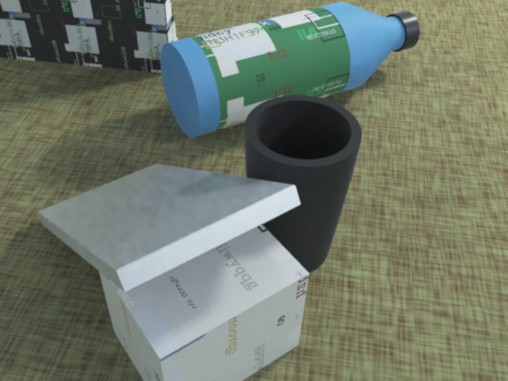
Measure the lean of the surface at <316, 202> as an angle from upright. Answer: 3 deg
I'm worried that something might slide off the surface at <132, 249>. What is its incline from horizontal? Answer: 32 deg
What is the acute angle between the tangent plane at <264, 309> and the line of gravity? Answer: 0 deg
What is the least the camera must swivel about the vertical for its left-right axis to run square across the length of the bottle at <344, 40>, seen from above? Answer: 60 deg
